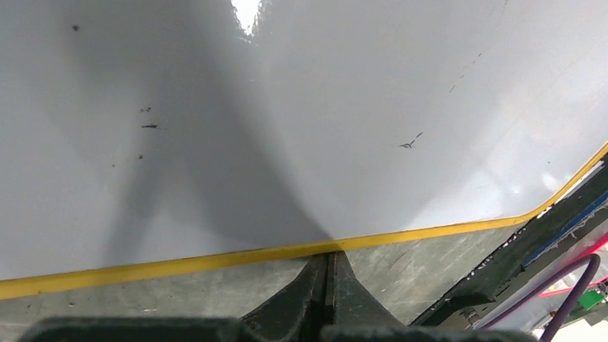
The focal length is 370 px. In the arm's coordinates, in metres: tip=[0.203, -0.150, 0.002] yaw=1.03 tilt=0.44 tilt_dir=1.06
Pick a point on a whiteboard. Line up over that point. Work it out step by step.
Whiteboard: at (198, 125)
Going straight down, the gripper lands at: (328, 254)
Offset right in the image ≈ -0.030 m
Offset up in the image ≈ 0.075 m
Image right, in the arm's axes = (cos(yaw), sin(yaw)) = (cos(1.03), sin(1.03)) = (0.515, 0.857)
Image up, in the arm's axes = (-sin(yaw), cos(yaw)) = (-0.857, 0.515)
Move = offset right × image right + offset up × image up = -0.030 × (0.515, 0.857) + 0.075 × (-0.857, 0.515) = (-0.080, 0.013) m
New position = tip + move = (0.203, -0.150) + (-0.080, 0.013) = (0.123, -0.137) m
Length of the move = √((-0.080)² + 0.013²) = 0.081 m
Lined up already (within 0.02 m)? 0.081 ≥ 0.02, so no
